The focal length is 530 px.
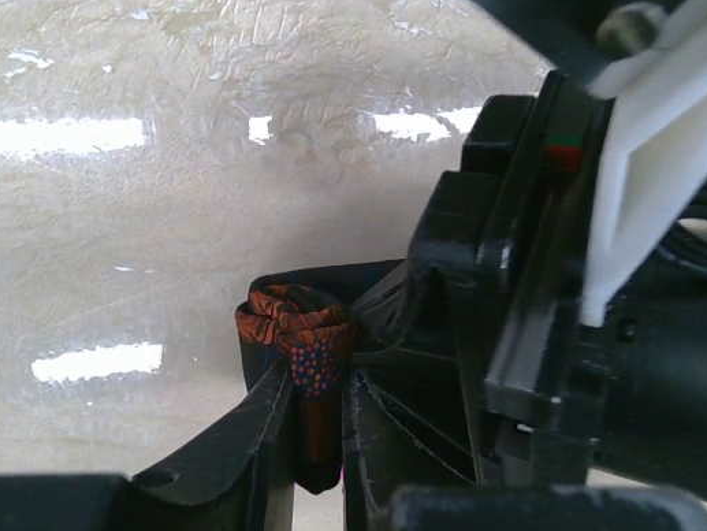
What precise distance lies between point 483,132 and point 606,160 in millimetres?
41

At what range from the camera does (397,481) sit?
0.234 feet

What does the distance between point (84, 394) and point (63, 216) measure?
0.217 feet

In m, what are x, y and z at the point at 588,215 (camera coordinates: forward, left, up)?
(0.085, -0.038, 0.008)

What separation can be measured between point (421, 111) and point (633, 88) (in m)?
0.152

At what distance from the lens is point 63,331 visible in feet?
0.630

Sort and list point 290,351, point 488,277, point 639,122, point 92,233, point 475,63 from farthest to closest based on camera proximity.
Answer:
point 475,63 > point 92,233 > point 290,351 > point 488,277 > point 639,122

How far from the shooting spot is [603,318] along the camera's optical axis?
0.084 meters

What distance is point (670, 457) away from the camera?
9.5 cm

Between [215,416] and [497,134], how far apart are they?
6.17 inches

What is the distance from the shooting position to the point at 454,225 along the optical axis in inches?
3.59

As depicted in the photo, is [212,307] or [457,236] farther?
[212,307]

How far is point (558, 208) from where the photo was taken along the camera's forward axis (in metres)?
0.096

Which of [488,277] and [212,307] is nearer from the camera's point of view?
[488,277]

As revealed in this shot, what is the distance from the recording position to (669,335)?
0.306 feet

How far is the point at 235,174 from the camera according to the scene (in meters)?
0.197

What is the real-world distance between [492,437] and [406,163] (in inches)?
4.84

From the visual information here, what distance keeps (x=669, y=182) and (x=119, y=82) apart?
17.6 centimetres

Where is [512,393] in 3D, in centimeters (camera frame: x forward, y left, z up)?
(7.5, -2.3, -1.8)

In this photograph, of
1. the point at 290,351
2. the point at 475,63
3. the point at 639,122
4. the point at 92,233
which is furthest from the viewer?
the point at 475,63

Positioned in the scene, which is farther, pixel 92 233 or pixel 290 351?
pixel 92 233

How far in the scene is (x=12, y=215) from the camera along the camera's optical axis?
18.3 centimetres

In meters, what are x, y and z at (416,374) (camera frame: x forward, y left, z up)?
(0.145, -0.017, -0.030)
